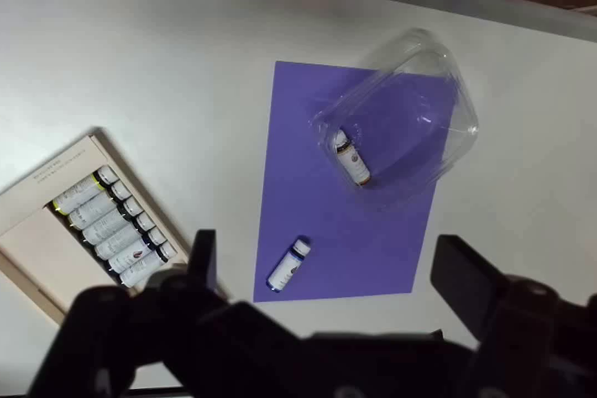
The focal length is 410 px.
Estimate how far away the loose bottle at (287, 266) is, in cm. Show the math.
Physical size ~ 8.8 cm
Opposite edges: (270, 290), (307, 239)
Size in pixels = sqrt((307 - 270)**2 + (290 - 239)**2) = 63 px
Depth = focal length * physical size / size in pixels = 410 * 8.8 / 63 = 57.3 cm
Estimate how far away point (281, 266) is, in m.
0.557
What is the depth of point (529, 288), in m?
0.115
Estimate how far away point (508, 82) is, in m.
0.568
